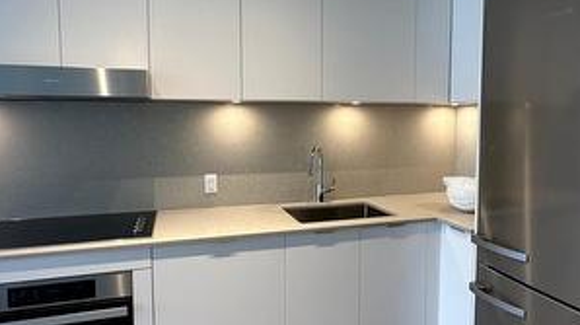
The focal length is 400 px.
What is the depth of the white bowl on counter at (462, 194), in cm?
232.9
